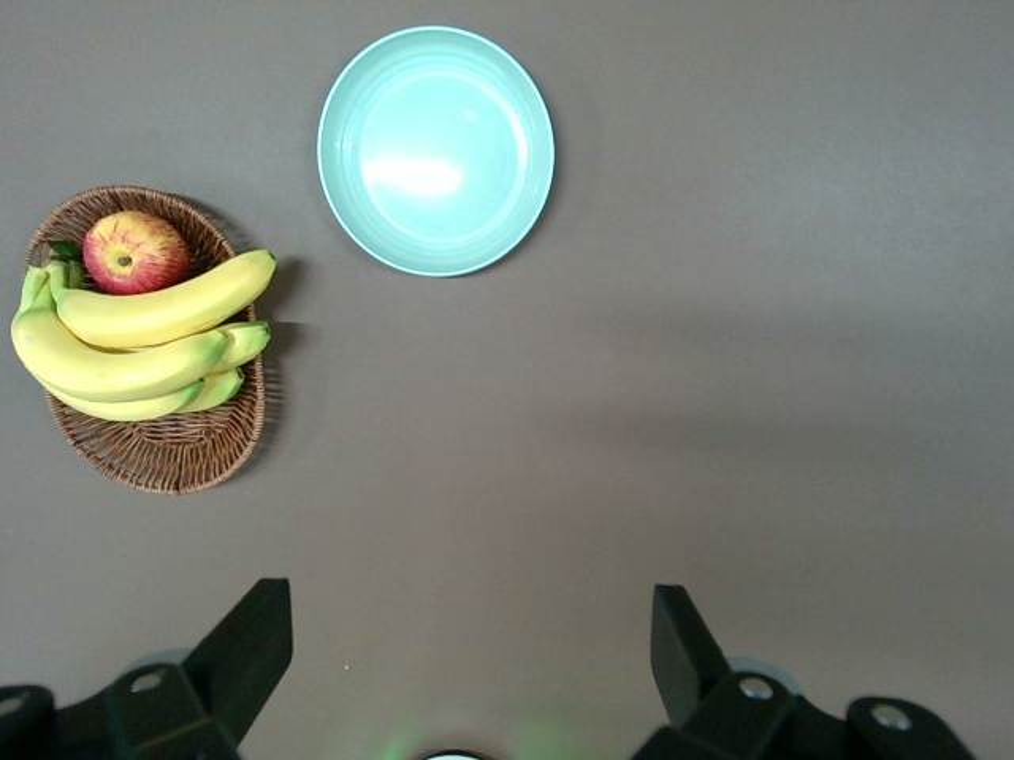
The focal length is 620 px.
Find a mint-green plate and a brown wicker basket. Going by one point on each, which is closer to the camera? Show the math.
Mint-green plate: at (434, 138), depth ≈ 52.4 cm
Brown wicker basket: at (178, 452), depth ≈ 58.9 cm
Compare the depths: 52.4 < 58.9
Answer: mint-green plate
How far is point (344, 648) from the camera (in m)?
0.65
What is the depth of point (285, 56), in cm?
51.5
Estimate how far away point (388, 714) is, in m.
0.67
